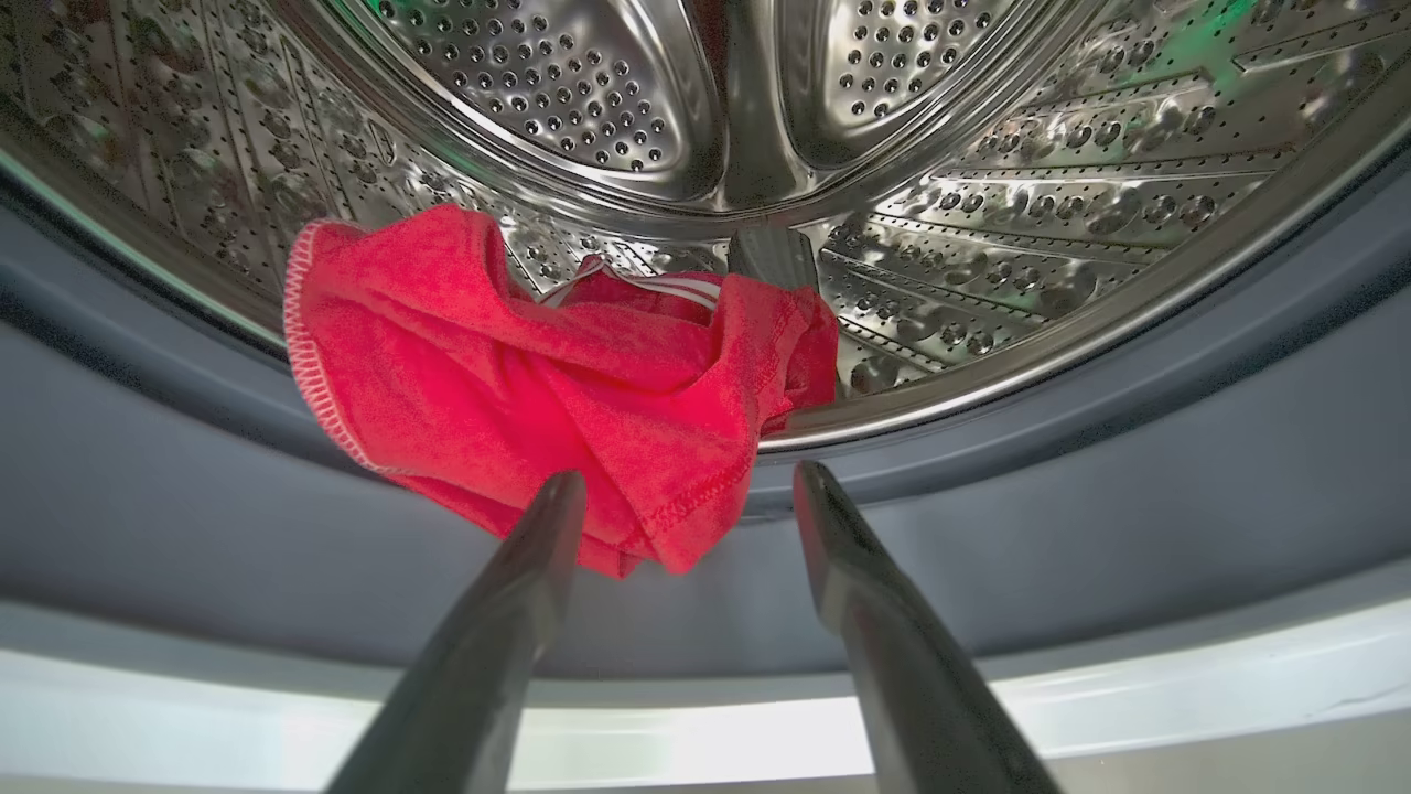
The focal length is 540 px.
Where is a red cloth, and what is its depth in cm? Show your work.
Pixel: (477, 389)
Endpoints: (287, 333), (757, 444)
Span in the image = sqrt((757 - 287)**2 + (444 - 333)**2) = 483 px
True span ~ 11.9 cm
Depth = focal length * true span / span in the image = 540 * 11.9 / 483 = 13.3 cm
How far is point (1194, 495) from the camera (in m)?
0.123
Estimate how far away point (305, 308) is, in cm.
12.4
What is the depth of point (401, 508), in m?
0.146
